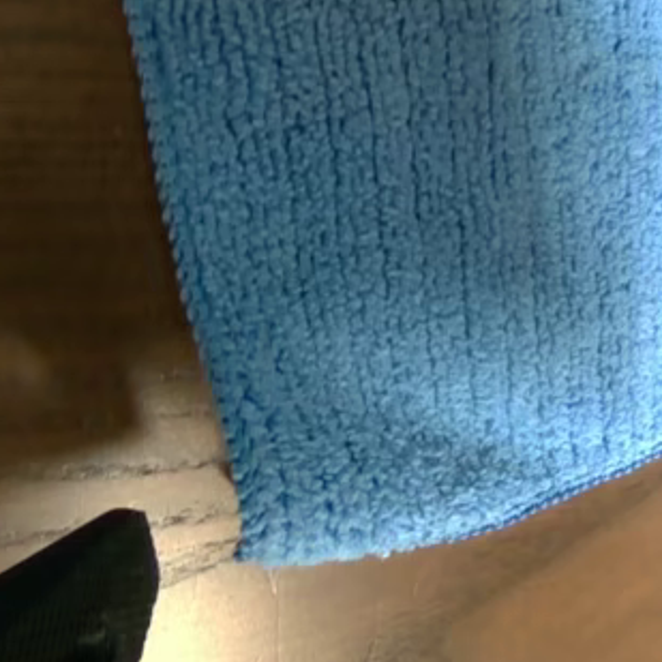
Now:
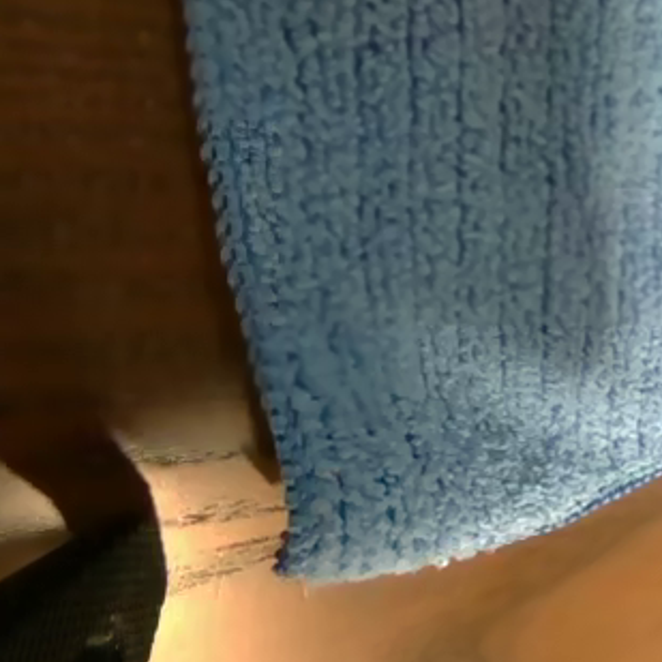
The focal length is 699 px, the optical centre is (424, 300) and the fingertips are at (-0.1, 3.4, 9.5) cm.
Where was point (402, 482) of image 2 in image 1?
[339, 480]
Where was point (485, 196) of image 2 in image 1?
[404, 240]
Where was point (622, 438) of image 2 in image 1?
[555, 448]
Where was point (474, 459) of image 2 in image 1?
[408, 463]
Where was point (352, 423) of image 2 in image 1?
[293, 429]
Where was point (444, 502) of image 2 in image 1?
[378, 498]
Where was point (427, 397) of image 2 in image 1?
[366, 412]
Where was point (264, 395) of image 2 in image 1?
[217, 406]
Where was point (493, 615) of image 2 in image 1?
[451, 616]
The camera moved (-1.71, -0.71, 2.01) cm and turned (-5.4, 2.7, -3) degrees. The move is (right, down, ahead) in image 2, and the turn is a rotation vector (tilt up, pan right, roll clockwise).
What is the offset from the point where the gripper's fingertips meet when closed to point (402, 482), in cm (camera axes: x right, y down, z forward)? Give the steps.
In image 1: (339, 480)
Lens distortion: small
Without the rotation = (339, 480) rotated by (5.4, -2.7, 3) degrees = (300, 407)
Disparity in x = 300 - 402 = -102 px
Pixels from centre = 300 - 424 = -124 px
Depth = (focal length * move right - pixels from centre * move ahead) / disparity = (699 * (-1.71) - (-124) * 2.01) / (-102) = (-1195.29 - (-249.24)) / (-102) = -946.05 / (-102) = 9.3 cm
Right of the camera = (x - centre x) * depth / focal length = (402 - 424) * 9.3 / 699 = -0.3 cm
Down from the camera = (y - centre y) * depth / focal length = (482 - 300) * 9.3 / 699 = 2.4 cm
Offset = (right, down, depth) - fingertips = (-0.3, 2.4, 9.3) - (-0.1, 3.4, 9.5) = (-0.2, -1.0, -0.2) cm
Between the fingers? yes
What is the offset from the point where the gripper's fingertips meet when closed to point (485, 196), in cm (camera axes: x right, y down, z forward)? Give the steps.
In image 1: (404, 240)
Lens distortion: small
Without the rotation = (404, 240) rotated by (5.4, -2.7, 3) degrees = (375, 171)
Disparity in x = 375 - 485 = -110 px
Pixels from centre = 375 - 424 = -49 px
Depth = (focal length * move right - pixels from centre * move ahead) / disparity = (699 * (-1.71) - (-49) * 2.01) / (-110) = (-1195.29 - (-98.49)) / (-110) = -1096.8 / (-110) = 10.0 cm
Right of the camera = (x - centre x) * depth / focal length = (485 - 424) * 10.0 / 699 = 0.9 cm
Down from the camera = (y - centre y) * depth / focal length = (196 - 300) * 10.0 / 699 = -1.5 cm
Offset = (right, down, depth) - fingertips = (0.9, -1.5, 10.0) - (-0.1, 3.4, 9.5) = (1.0, -4.9, 0.5) cm
Between the fingers? no
